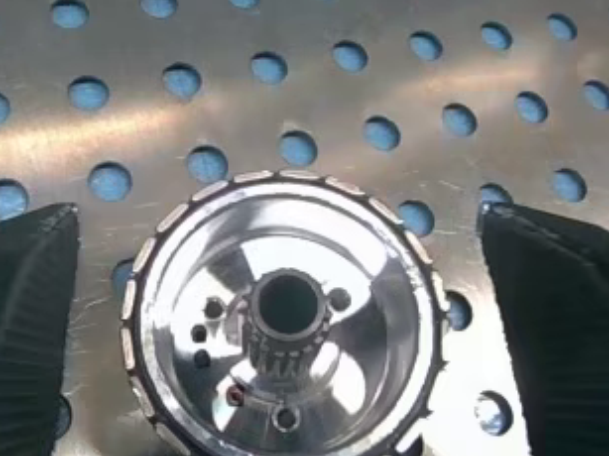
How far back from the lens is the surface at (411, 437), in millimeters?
114 millimeters
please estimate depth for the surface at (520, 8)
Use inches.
7.2 inches
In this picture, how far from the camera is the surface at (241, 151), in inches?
5.9 inches
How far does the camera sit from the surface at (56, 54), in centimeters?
14.5 centimeters
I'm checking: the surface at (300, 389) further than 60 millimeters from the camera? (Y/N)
Y
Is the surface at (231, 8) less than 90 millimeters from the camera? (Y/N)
N
